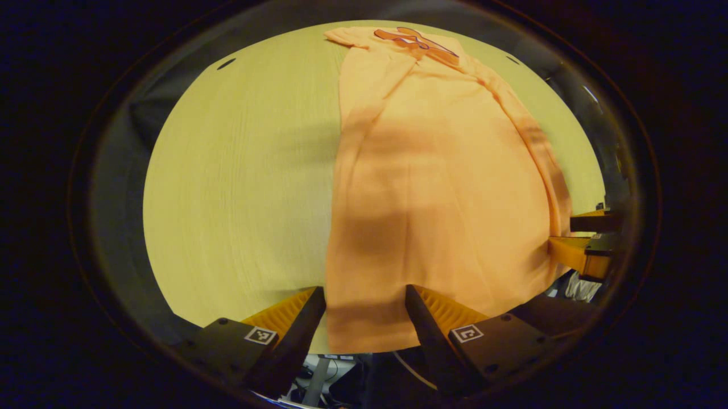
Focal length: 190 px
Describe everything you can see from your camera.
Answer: Through a round, dark-edged fisheye view, I see a pale yellow-green tabletop with an orange garment spread over its right side, with a darker printed design near the far end. My two black and yellow gripper fingers, with square black-and-white markers near them, come in from the bottom. Another black and yellow gripper is at the right edge, and some cables show below the table's near edge.
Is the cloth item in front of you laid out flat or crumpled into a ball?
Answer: It is laid out mostly flat, with some folds and creases.
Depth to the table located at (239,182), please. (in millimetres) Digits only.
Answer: 148
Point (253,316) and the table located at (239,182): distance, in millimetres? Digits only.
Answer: 139
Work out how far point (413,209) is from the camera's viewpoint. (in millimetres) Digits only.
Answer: 141
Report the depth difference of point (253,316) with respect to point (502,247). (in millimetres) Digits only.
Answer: -59
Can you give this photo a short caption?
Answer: A robot gripper reaches over an orange garment laid on a pale yellow-green table.
